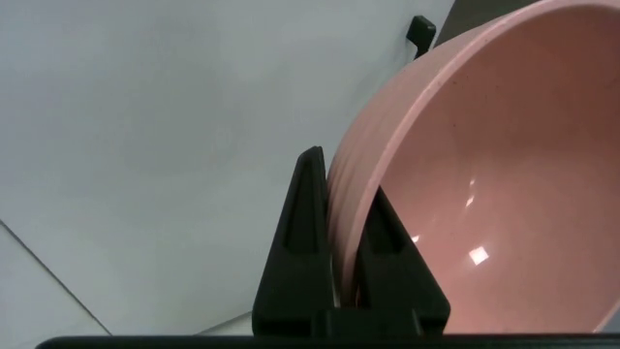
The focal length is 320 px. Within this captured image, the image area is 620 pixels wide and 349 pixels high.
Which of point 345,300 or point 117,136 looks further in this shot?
point 117,136

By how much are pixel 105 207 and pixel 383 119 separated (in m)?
0.286

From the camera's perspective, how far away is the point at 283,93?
0.936ft

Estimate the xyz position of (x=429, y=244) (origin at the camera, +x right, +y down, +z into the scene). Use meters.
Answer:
(0.059, 0.033, 0.158)

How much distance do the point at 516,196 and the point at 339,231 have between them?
4.76 inches

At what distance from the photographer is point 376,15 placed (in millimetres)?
274

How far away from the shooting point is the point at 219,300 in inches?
20.45

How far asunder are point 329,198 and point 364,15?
0.231 m

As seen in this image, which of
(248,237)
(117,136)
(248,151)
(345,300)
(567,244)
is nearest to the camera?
(345,300)

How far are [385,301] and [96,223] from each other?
30.8cm

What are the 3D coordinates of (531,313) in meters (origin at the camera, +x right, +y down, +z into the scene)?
(0.103, 0.063, 0.146)

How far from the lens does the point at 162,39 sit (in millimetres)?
207

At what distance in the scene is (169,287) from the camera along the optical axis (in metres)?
0.421

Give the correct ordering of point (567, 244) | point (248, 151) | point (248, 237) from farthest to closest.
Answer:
point (248, 237)
point (248, 151)
point (567, 244)

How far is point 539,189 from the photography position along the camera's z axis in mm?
151

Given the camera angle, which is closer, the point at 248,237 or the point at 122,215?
the point at 122,215

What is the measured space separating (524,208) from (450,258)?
0.043m

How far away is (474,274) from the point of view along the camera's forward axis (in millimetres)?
158

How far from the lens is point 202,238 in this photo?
0.381m

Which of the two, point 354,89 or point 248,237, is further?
point 248,237

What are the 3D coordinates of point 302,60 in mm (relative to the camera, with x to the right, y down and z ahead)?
(-7, -100, 270)

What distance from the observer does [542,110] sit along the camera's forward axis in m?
0.132

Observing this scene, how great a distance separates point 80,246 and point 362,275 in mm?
328
